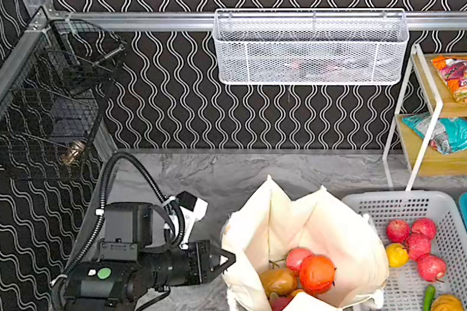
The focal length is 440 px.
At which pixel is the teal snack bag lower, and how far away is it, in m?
(444, 135), 1.007 m
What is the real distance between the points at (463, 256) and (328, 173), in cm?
42.0
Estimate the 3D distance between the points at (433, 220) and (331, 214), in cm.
35.7
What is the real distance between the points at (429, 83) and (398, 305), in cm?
46.3
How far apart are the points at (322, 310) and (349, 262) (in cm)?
20.6
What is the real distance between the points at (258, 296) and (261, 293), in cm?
0.9
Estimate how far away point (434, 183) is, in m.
1.166
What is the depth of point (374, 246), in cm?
77.9
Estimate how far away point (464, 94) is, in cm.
82.2
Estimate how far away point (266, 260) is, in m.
0.988
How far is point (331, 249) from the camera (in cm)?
87.6
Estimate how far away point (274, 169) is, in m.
1.199
